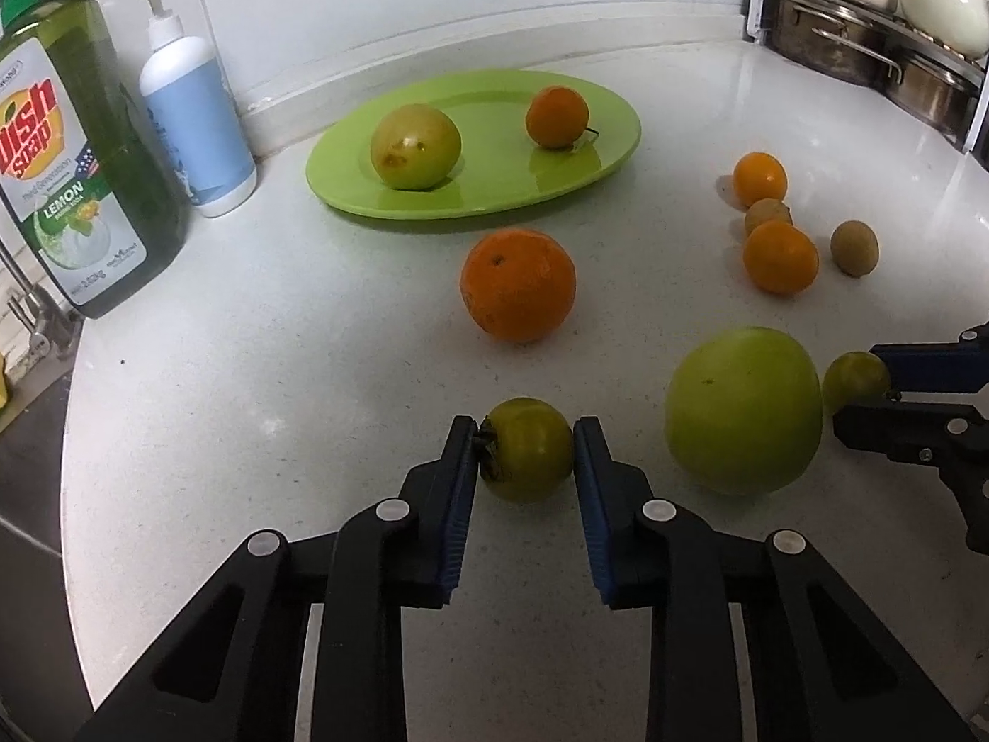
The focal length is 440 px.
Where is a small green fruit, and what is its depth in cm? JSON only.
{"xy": [527, 459], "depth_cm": 10.5}
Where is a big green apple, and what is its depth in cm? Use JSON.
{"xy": [744, 408], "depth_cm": 9.5}
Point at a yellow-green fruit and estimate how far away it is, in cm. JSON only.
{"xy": [415, 146], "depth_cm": 20.2}
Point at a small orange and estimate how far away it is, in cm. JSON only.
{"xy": [557, 115], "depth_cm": 23.3}
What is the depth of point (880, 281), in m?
0.175
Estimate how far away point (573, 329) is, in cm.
16.9
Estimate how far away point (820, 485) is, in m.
0.116
